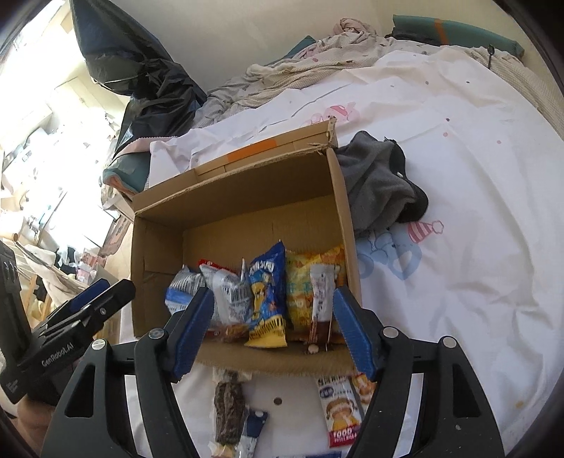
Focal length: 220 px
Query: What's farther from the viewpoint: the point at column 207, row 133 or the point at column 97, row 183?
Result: point at column 97, row 183
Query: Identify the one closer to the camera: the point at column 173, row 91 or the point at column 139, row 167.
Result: point at column 139, row 167
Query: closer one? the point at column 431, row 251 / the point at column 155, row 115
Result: point at column 431, row 251
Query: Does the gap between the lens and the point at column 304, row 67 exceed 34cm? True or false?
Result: true
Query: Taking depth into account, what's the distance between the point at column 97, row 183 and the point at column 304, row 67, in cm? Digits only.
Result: 287.8
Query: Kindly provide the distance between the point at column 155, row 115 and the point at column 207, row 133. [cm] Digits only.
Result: 23.8
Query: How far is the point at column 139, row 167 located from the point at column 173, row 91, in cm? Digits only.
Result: 46.6
